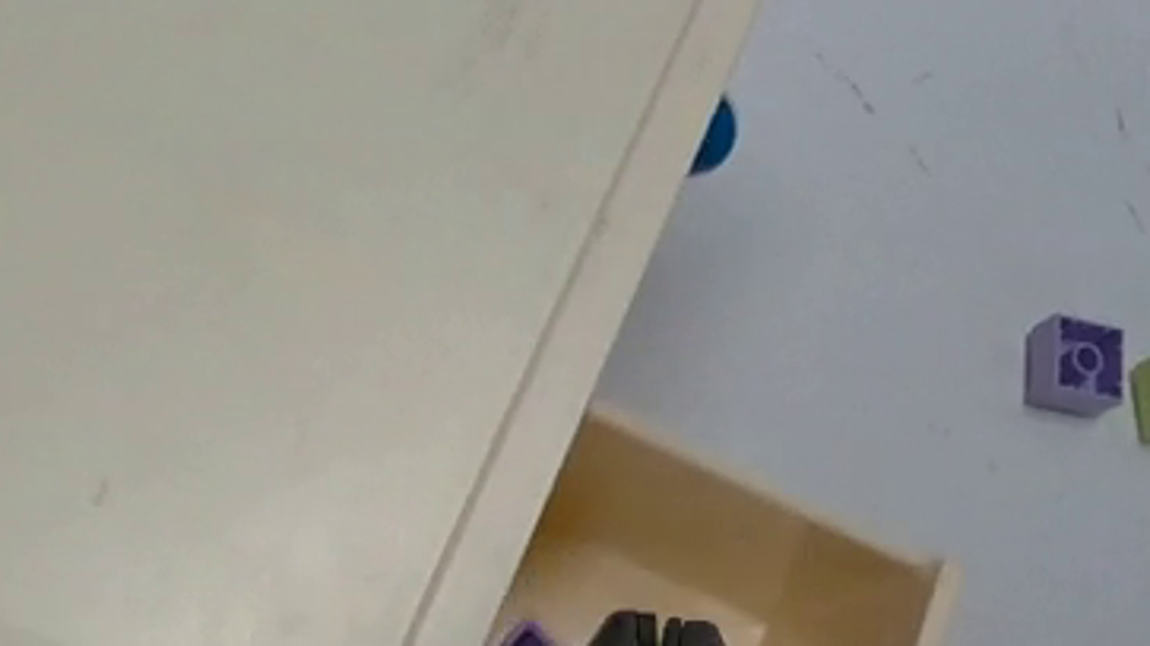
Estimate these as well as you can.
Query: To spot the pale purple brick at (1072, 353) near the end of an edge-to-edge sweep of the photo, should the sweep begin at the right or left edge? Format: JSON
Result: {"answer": "left"}
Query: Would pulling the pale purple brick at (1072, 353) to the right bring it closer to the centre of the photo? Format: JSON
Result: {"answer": "no"}
